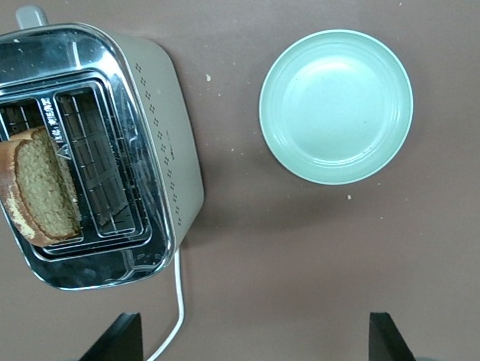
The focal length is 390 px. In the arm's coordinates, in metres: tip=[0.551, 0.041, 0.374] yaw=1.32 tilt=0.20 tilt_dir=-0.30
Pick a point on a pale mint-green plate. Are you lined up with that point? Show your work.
Pale mint-green plate: at (336, 105)
Where the gripper would land: (276, 143)
Offset right in the image ≈ 0.081 m
Offset up in the image ≈ 0.049 m
Image right, in the arm's axes = (cos(yaw), sin(yaw)) = (cos(1.32), sin(1.32)) = (0.248, 0.969)
Image up, in the arm's axes = (-sin(yaw), cos(yaw)) = (-0.969, 0.248)
Move = offset right · image right + offset up · image up = 0.081 · (0.248, 0.969) + 0.049 · (-0.969, 0.248) = (-0.027, 0.091) m
Goal = tip + move = (0.551, 0.041) + (-0.027, 0.091) = (0.524, 0.132) m
Distance to move = √((-0.027)² + 0.091²) = 0.095 m
Lined up (within 0.02 m)? 0.095 ≥ 0.02, so no
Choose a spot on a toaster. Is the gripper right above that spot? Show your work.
Toaster: at (102, 89)
Where the gripper would land: (276, 143)
Offset right in the image ≈ -0.148 m
Offset up in the image ≈ 0.085 m
Image right, in the arm's axes = (cos(yaw), sin(yaw)) = (cos(1.32), sin(1.32)) = (0.248, 0.969)
Image up, in the arm's axes = (-sin(yaw), cos(yaw)) = (-0.969, 0.248)
Move = offset right · image right + offset up · image up = -0.148 · (0.248, 0.969) + 0.085 · (-0.969, 0.248) = (-0.119, -0.122) m
Goal = tip + move = (0.551, 0.041) + (-0.119, -0.122) = (0.432, -0.081) m
Distance to move = √((-0.119)² + (-0.122)²) = 0.170 m
Lined up (within 0.02 m)? 0.170 ≥ 0.02, so no
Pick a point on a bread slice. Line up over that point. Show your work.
Bread slice: at (35, 185)
Where the gripper would land: (276, 143)
Offset right in the image ≈ -0.208 m
Offset up in the image ≈ 0.006 m, after correcting for the viewing angle (in raw pixels, the point is below the landing spot)
Image right, in the arm's axes = (cos(yaw), sin(yaw)) = (cos(1.32), sin(1.32)) = (0.248, 0.969)
Image up, in the arm's axes = (-sin(yaw), cos(yaw)) = (-0.969, 0.248)
Move = offset right · image right + offset up · image up = -0.208 · (0.248, 0.969) + 0.006 · (-0.969, 0.248) = (-0.057, -0.200) m
Goal = tip + move = (0.551, 0.041) + (-0.057, -0.200) = (0.494, -0.159) m
Distance to move = √((-0.057)² + (-0.200)²) = 0.208 m
Lined up already (within 0.02 m)? 0.208 ≥ 0.02, so no
